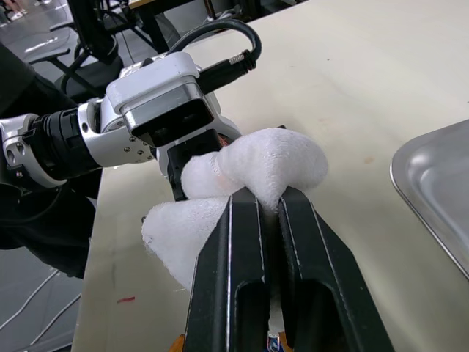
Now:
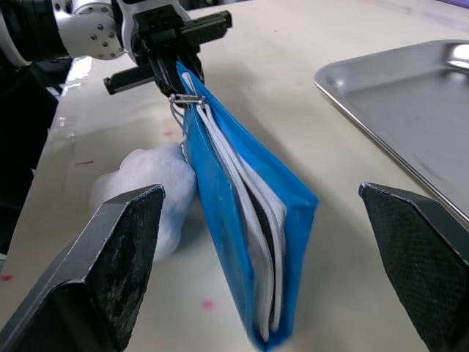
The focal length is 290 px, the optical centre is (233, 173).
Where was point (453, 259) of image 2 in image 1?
on the gripper
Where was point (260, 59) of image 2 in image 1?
[316, 111]
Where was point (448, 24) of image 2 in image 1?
out of view
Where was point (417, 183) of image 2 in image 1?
out of view
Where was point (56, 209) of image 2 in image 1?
out of view
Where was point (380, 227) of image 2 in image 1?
on the gripper
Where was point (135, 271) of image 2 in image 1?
on the gripper
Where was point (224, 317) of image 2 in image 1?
out of view
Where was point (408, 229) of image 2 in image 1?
on the gripper
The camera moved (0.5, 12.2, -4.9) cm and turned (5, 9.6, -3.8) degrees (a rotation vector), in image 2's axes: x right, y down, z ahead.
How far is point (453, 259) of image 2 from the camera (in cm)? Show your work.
Same point in image 1: it moves with the camera, so can't triangulate
Depth: about 6.0 cm
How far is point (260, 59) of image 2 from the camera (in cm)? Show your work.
Same point in image 1: (316, 111)
Lens distortion: small
Corrected for the turn = (316, 111) rotated by (-5, -9.6, 3.8) degrees = (268, 142)
Shift in y = 142 - 59 = 83 px
Pixels from centre = 142 - 173 = -31 px
Depth = (focal length * move down - pixels from centre * move ahead) / shift = (290 * 12.2 - (-31) * (-4.9)) / 83 = (3538 - 151.9) / 83 = 3386.1 / 83 = 40.8 cm
